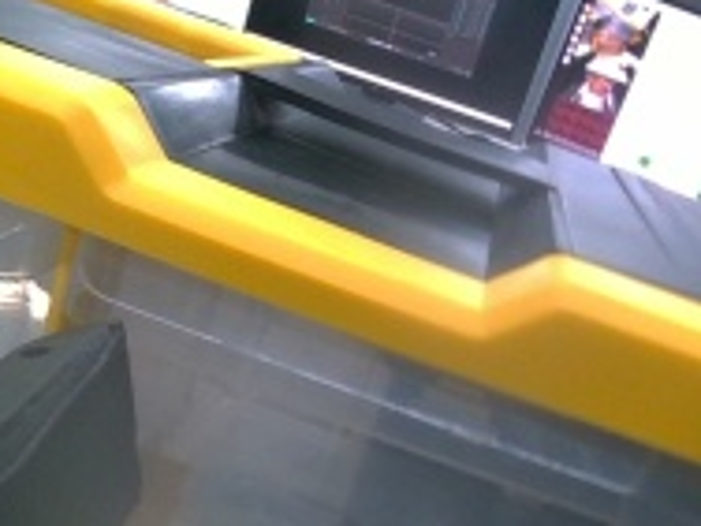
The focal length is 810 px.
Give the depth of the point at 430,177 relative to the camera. 0.173 m
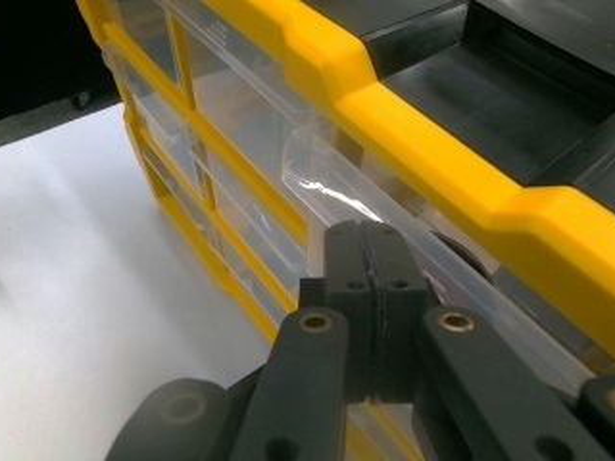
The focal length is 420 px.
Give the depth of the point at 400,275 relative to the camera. 0.084 m
